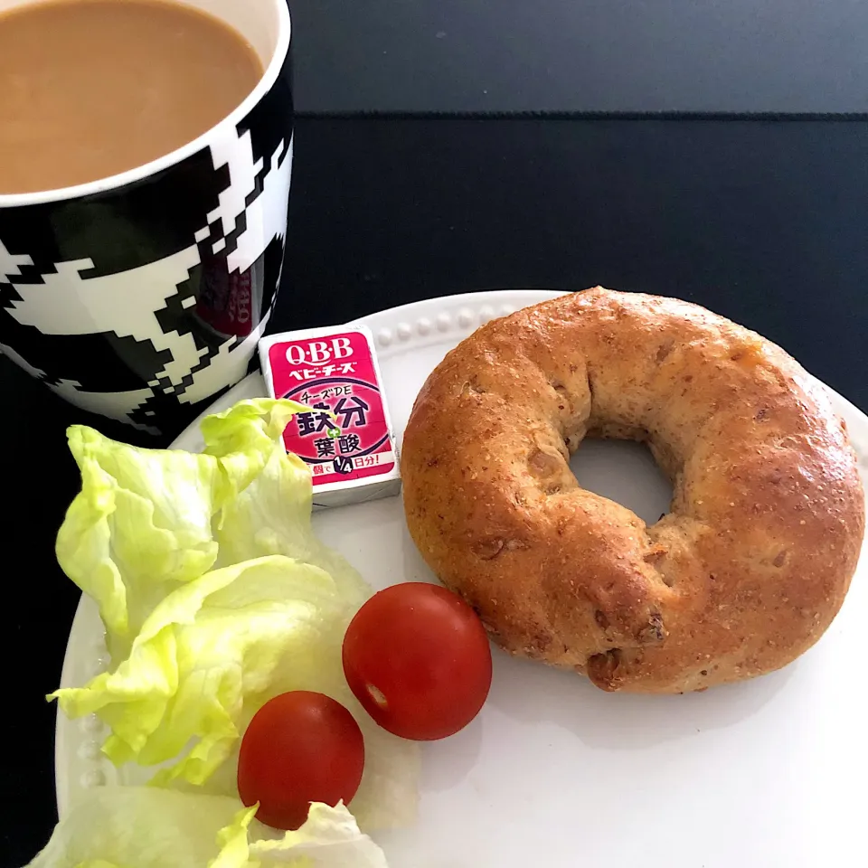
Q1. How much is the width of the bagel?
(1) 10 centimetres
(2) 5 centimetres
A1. 1

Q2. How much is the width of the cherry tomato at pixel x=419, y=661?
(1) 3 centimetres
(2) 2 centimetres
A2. 1

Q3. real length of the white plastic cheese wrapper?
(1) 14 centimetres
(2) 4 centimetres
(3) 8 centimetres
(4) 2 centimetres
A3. 2

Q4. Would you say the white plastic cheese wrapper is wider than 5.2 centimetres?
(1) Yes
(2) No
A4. 2

